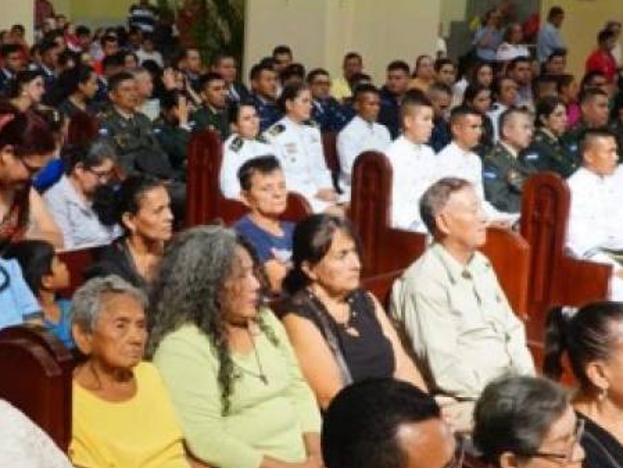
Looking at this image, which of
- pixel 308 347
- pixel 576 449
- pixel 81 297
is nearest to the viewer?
pixel 576 449

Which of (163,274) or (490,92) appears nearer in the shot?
(163,274)

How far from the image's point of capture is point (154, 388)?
324 centimetres

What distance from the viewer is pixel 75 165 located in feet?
18.8

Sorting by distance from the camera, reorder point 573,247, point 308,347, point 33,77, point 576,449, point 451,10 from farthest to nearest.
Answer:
point 451,10 > point 33,77 > point 573,247 > point 308,347 > point 576,449

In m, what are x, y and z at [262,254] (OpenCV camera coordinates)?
(-0.19, 0.08, 5.07)

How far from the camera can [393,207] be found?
7448 millimetres

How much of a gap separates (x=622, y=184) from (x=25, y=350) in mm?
4600

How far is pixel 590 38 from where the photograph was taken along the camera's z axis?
49.0ft

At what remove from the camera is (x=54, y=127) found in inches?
220

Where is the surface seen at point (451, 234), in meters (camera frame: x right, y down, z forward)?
(0.49, 0.00, 4.52)

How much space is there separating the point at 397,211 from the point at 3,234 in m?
3.53

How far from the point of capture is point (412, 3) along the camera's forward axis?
10.9 metres

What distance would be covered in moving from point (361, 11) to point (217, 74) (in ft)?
6.40

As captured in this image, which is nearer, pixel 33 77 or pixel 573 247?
pixel 573 247

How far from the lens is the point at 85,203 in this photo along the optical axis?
5741 mm

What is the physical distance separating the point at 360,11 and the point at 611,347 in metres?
7.86

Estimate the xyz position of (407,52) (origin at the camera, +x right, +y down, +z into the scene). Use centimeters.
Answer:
(82, -156, 1099)

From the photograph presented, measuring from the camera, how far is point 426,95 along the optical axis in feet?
30.6

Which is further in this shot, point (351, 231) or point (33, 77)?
point (33, 77)

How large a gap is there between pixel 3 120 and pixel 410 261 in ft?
8.05

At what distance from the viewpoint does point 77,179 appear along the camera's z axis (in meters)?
5.72

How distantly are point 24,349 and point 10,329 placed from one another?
0.13 m
